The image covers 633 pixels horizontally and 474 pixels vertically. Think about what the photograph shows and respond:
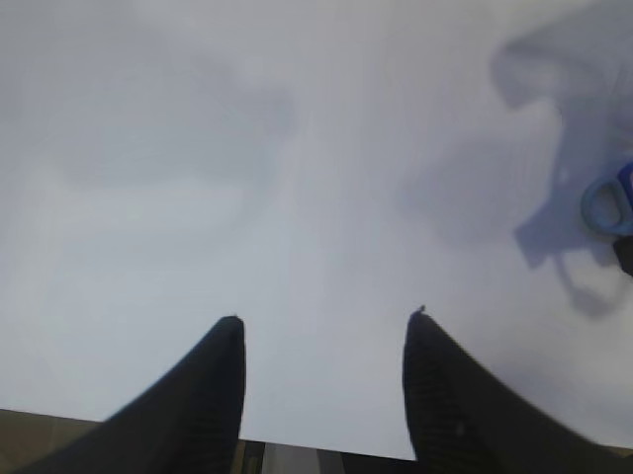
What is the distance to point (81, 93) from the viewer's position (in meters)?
0.249

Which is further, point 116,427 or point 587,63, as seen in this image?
point 587,63

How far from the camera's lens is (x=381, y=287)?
0.278m

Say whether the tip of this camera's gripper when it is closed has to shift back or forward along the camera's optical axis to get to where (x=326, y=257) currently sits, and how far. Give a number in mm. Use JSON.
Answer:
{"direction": "forward", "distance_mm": 152}

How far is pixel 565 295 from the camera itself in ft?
0.949

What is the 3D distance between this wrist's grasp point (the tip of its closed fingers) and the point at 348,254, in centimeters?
15.4

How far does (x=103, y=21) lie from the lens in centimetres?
24.6

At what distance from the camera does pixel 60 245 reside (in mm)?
258

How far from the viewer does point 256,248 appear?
0.268m

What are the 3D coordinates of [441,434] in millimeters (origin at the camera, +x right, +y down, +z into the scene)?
(23, 40, 91)

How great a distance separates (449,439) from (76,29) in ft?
0.828

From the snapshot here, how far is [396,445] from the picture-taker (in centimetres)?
29.1

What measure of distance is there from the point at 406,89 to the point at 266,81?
0.249 feet

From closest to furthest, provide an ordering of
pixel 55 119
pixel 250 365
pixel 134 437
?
pixel 134 437, pixel 55 119, pixel 250 365

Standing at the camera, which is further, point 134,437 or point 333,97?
point 333,97

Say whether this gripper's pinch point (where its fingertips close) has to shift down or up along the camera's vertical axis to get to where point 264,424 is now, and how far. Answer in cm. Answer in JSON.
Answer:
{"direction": "down", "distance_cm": 8.6}

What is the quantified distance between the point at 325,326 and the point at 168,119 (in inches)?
5.58

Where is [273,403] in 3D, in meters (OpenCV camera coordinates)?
(-0.025, 0.105, 0.281)

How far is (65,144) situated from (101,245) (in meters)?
0.055

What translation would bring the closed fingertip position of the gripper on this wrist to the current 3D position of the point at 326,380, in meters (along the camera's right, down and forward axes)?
(0.004, 0.061, 0.161)

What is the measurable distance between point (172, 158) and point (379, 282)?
13.2 centimetres

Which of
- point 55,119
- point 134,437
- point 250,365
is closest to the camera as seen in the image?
point 134,437

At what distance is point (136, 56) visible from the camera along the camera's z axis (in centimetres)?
24.9

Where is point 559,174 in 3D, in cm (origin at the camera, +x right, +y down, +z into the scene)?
(13.8, -2.6, 27.9)

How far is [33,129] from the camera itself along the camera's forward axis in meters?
0.249

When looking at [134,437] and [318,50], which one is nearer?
[134,437]

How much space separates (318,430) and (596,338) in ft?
0.574
